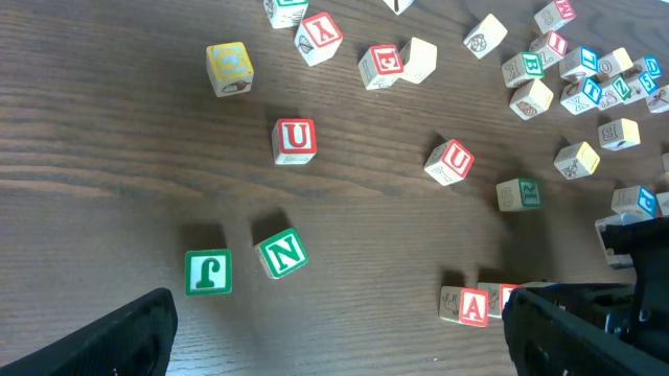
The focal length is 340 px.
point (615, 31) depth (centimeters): 53
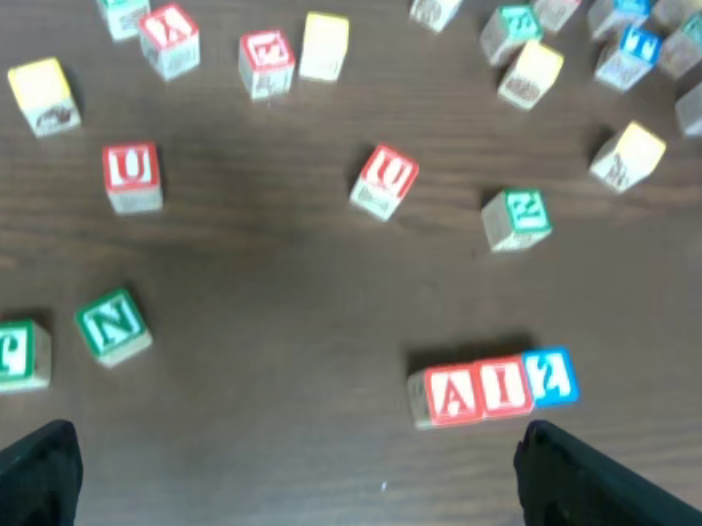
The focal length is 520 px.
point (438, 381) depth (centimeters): 29
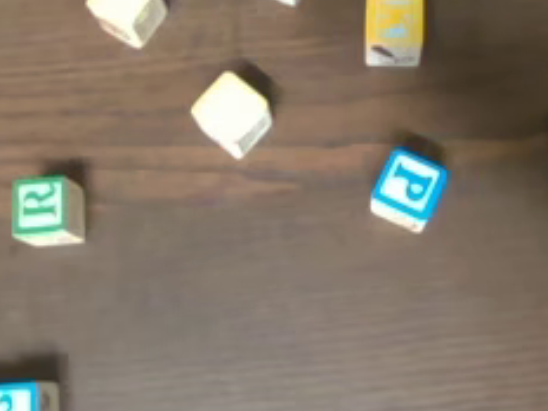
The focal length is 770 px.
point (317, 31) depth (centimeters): 44
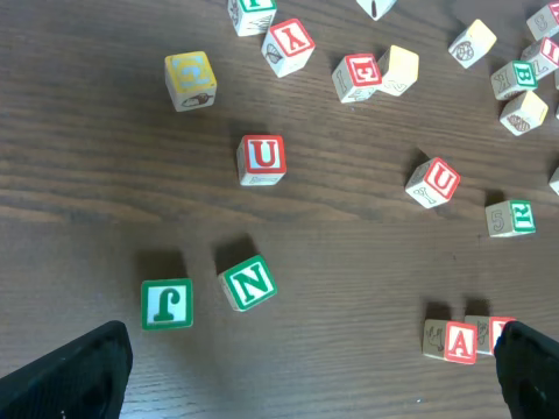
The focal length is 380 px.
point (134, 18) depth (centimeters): 31
